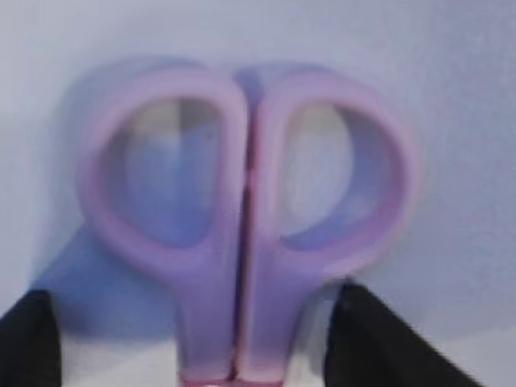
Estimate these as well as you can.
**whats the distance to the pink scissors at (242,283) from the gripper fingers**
Distance is 1.3 centimeters.

